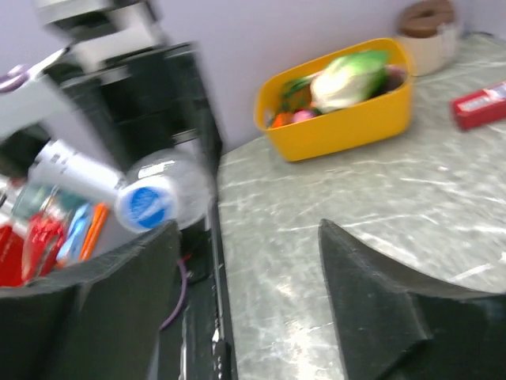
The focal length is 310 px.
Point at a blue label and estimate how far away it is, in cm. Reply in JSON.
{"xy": [148, 209], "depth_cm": 17.9}
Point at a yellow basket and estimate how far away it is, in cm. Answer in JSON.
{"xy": [380, 118], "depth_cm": 57.7}
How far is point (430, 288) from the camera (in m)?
0.067
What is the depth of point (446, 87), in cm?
65.2
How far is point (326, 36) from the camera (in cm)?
71.1
